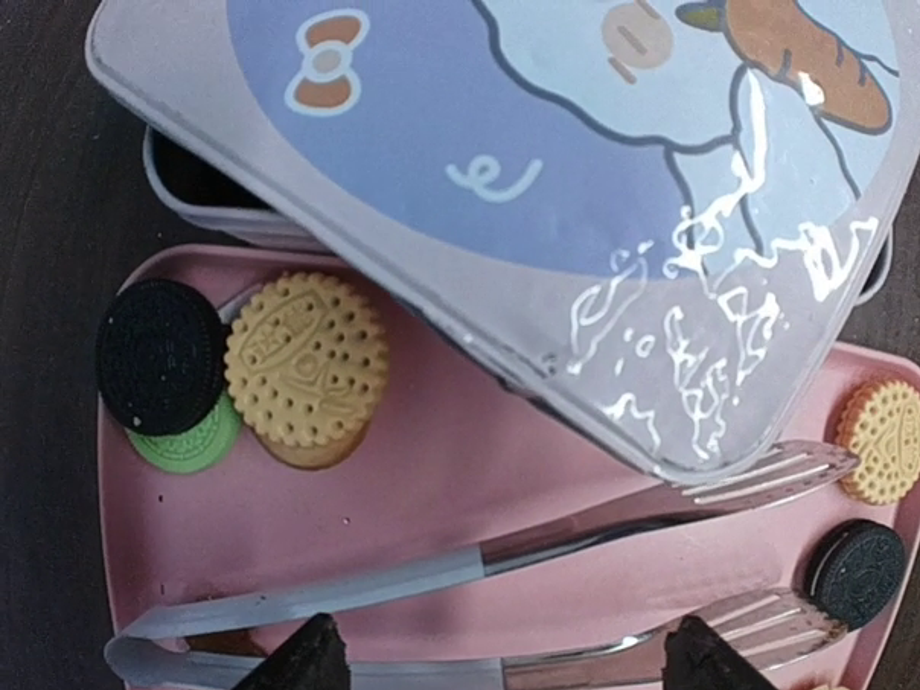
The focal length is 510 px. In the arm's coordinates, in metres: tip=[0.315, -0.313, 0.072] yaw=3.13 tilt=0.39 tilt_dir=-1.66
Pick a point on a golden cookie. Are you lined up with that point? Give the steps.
Golden cookie: pixel (885, 422)
Spot straight below the gripper: (501, 586)
Error right in the picture ~ 0.138 m
Error up in the picture ~ 0.037 m
Picture right, in the arm's axes = (cos(yaw), sin(yaw)) = (cos(3.13), sin(3.13)) = (-1.000, 0.012)
Picture up, in the arm's axes = (-sin(yaw), cos(yaw)) = (-0.012, -1.000)
Move = error right * picture right + error up * picture up = 0.138 * (-1.000, 0.012) + 0.037 * (-0.012, -1.000) = (-0.138, -0.035) m
Target = tip + move = (0.315, -0.313) + (-0.138, -0.035) = (0.177, -0.348) m
Length of the move = sqrt((-0.138)**2 + (-0.035)**2) = 0.142 m
Lined up (within 0.02 m)? 0.142 >= 0.02, so no
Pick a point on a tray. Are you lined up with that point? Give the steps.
Tray: pixel (459, 465)
Spot straight below the gripper: (501, 586)
Error right in the picture ~ -0.012 m
Error up in the picture ~ 0.026 m
Picture right, in the arm's axes = (cos(yaw), sin(yaw)) = (cos(3.13), sin(3.13)) = (-1.000, 0.012)
Picture up, in the arm's axes = (-sin(yaw), cos(yaw)) = (-0.012, -1.000)
Move = error right * picture right + error up * picture up = -0.012 * (-1.000, 0.012) + 0.026 * (-0.012, -1.000) = (0.012, -0.026) m
Target = tip + move = (0.315, -0.313) + (0.012, -0.026) = (0.327, -0.339) m
Length of the move = sqrt(0.012**2 + (-0.026)**2) = 0.029 m
Lined up (within 0.02 m)? 0.029 >= 0.02, so no
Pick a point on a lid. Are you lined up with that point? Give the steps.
Lid: pixel (634, 198)
Spot straight below the gripper: (501, 586)
Error right in the picture ~ 0.021 m
Error up in the picture ~ 0.085 m
Picture right, in the arm's axes = (cos(yaw), sin(yaw)) = (cos(3.13), sin(3.13)) = (-1.000, 0.012)
Picture up, in the arm's axes = (-sin(yaw), cos(yaw)) = (-0.012, -1.000)
Move = error right * picture right + error up * picture up = 0.021 * (-1.000, 0.012) + 0.085 * (-0.012, -1.000) = (-0.022, -0.085) m
Target = tip + move = (0.315, -0.313) + (-0.022, -0.085) = (0.293, -0.398) m
Length of the move = sqrt((-0.022)**2 + (-0.085)**2) = 0.088 m
Lined up (within 0.02 m)? 0.088 >= 0.02, so no
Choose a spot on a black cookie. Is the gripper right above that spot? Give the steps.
Black cookie: pixel (858, 564)
Spot straight below the gripper: (501, 586)
Error right in the picture ~ 0.132 m
Error up in the picture ~ -0.016 m, after correcting for the viewing angle (in raw pixels, the point is above the landing spot)
Picture right, in the arm's axes = (cos(yaw), sin(yaw)) = (cos(3.13), sin(3.13)) = (-1.000, 0.012)
Picture up, in the arm's axes = (-sin(yaw), cos(yaw)) = (-0.012, -1.000)
Move = error right * picture right + error up * picture up = 0.132 * (-1.000, 0.012) + (-0.016) * (-0.012, -1.000) = (-0.132, 0.018) m
Target = tip + move = (0.315, -0.313) + (-0.132, 0.018) = (0.183, -0.295) m
Length of the move = sqrt((-0.132)**2 + 0.018**2) = 0.133 m
Lined up (within 0.02 m)? 0.133 >= 0.02, so no
